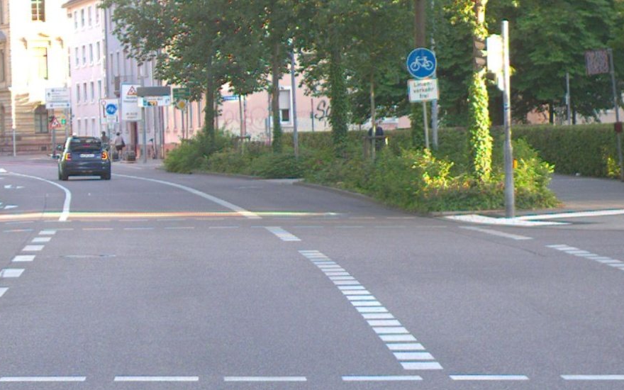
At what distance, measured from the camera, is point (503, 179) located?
44.1 meters

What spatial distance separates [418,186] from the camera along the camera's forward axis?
4724cm

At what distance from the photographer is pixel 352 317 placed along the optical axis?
20.4 m

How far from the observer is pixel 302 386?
14.9 metres

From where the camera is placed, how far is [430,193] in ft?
155

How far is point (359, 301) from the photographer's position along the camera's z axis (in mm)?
21898

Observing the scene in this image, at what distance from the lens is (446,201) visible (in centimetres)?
4495

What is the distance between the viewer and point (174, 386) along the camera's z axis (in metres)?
14.8
